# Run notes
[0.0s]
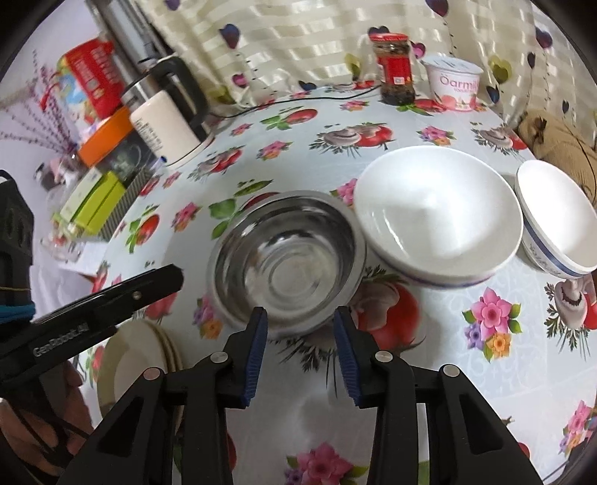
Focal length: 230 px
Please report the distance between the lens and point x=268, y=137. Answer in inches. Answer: 14.5
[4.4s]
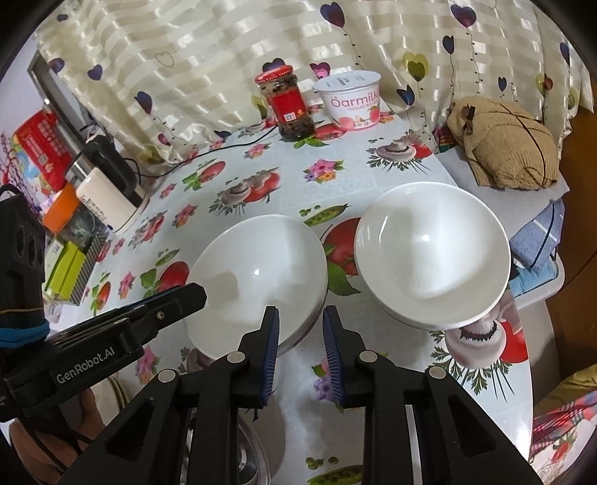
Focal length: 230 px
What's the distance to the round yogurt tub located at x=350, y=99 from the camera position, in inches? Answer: 11.3
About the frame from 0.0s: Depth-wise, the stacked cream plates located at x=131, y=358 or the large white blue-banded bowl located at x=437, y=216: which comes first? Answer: large white blue-banded bowl
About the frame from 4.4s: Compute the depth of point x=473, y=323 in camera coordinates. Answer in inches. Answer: 5.4
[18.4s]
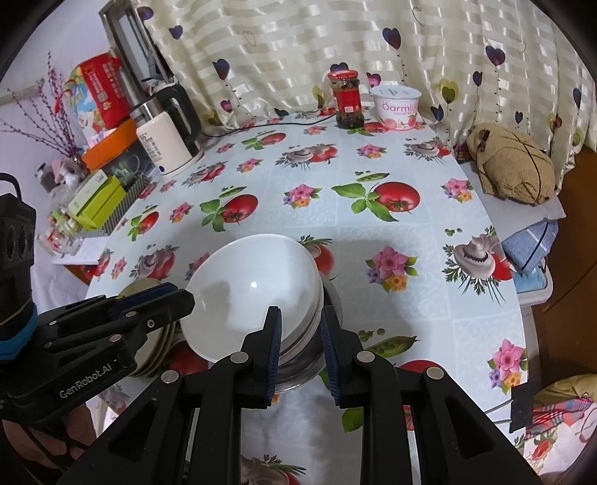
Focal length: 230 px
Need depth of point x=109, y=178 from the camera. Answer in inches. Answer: 18.6
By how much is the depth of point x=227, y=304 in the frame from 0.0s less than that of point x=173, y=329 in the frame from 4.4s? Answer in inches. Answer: 2.7
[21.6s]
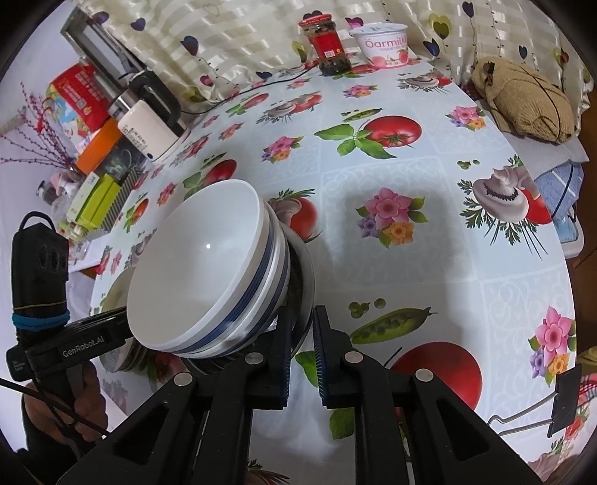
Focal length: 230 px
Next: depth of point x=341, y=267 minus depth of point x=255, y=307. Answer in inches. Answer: 2.9
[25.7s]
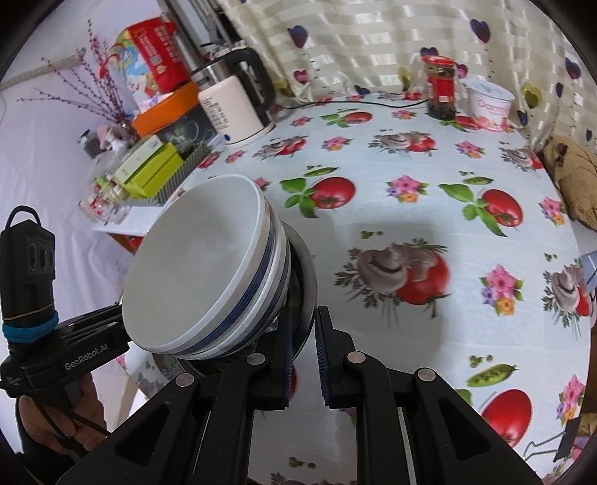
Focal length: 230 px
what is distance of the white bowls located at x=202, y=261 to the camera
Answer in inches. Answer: 6.1
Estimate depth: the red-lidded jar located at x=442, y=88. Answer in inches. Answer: 11.2
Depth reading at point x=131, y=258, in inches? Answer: 39.4
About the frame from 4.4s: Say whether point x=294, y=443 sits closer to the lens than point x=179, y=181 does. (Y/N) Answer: Y
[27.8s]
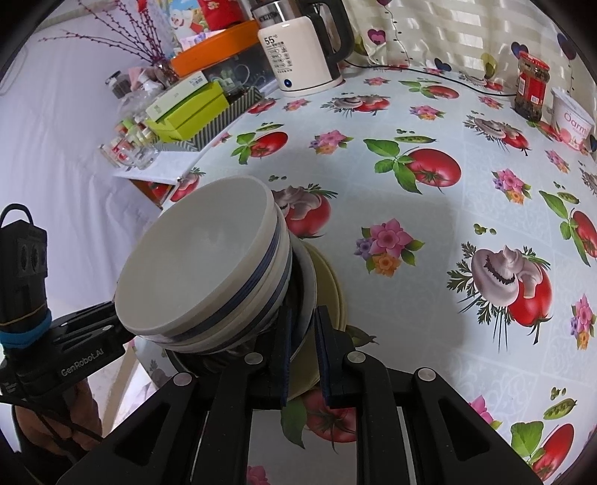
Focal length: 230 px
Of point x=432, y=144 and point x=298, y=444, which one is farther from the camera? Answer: point x=432, y=144
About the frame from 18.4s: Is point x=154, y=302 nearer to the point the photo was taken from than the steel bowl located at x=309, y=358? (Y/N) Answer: Y
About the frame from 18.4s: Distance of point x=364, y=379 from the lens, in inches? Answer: 2.7
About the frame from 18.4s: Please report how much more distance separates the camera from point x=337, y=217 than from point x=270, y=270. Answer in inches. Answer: 4.8
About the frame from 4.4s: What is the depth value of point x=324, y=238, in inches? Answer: 9.3
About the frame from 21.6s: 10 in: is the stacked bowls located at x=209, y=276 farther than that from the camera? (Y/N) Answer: N
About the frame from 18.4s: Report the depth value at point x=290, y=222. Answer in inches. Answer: 12.4
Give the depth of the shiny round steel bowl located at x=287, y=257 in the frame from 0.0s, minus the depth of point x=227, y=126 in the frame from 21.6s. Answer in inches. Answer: -7.9
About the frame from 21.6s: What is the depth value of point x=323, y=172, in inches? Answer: 8.9
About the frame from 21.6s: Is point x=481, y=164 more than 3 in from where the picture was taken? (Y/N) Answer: Y
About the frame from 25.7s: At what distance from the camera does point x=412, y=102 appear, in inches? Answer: 16.4
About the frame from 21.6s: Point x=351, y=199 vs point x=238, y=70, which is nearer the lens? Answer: point x=351, y=199
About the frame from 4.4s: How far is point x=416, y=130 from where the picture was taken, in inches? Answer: 17.0
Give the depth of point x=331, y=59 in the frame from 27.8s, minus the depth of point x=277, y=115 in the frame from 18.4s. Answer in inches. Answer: -10.4
